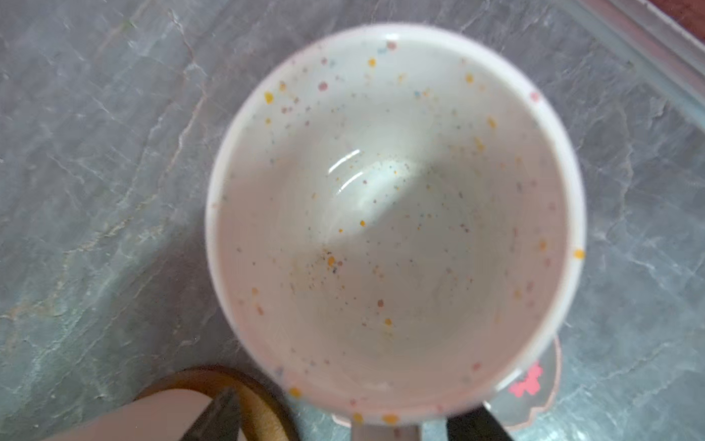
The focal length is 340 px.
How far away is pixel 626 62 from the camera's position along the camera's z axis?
17.3 centimetres

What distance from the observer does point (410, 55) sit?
0.294ft

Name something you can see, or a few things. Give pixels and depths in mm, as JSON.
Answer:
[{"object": "pink flower coaster", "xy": [536, 385], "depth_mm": 157}]

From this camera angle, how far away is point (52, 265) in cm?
20.9

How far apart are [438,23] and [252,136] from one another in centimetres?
14.7

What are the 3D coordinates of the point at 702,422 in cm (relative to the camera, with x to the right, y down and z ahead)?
(14.2, 7.7, 14.6)

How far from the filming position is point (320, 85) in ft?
0.317

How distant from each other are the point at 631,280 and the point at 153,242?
248 millimetres

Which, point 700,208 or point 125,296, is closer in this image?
point 700,208

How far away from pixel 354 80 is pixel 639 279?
0.153 meters

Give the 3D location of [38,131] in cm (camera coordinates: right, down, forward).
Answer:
(-21.9, -5.8, 22.7)

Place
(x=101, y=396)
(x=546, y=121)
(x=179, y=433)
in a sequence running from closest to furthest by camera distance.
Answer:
(x=546, y=121) → (x=179, y=433) → (x=101, y=396)

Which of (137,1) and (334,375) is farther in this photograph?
(137,1)

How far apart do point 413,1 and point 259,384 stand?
21.4cm

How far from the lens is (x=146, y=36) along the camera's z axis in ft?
0.732

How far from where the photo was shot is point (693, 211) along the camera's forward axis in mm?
158

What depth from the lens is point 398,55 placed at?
90 millimetres

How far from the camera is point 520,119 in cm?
8.3
